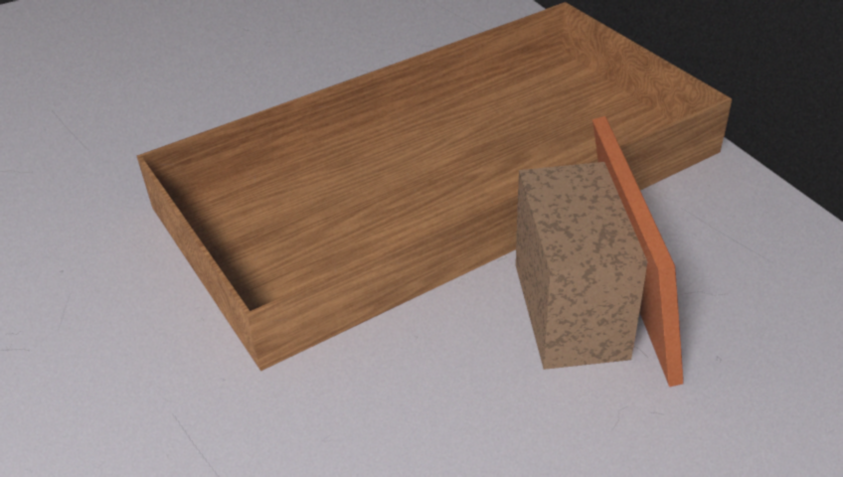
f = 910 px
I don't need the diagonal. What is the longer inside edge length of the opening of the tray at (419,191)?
37.3 cm.
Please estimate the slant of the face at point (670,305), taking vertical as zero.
0 degrees.
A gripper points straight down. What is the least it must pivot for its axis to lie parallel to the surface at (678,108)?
0 degrees.
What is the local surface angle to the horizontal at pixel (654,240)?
11 degrees.
